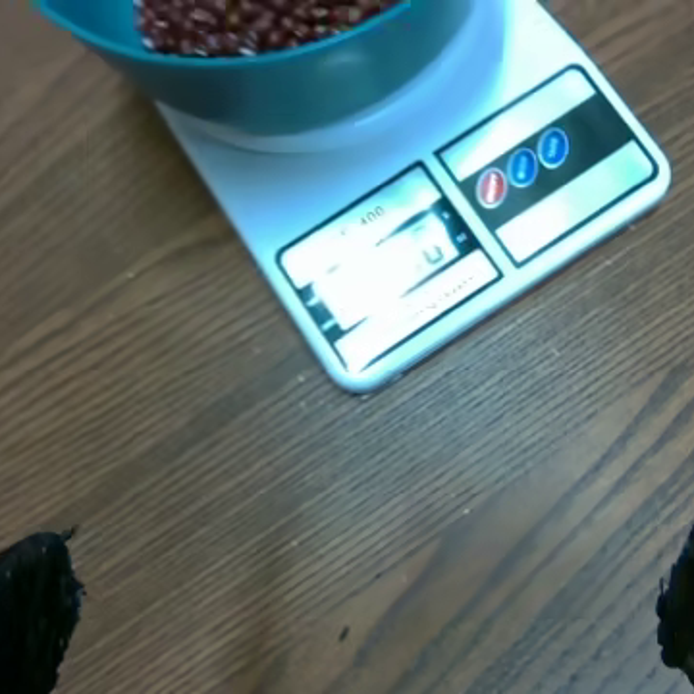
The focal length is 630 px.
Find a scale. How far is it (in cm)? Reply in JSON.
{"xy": [411, 211], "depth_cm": 24.0}
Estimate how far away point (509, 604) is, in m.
0.220
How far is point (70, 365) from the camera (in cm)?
25.8
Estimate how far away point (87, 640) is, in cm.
23.1
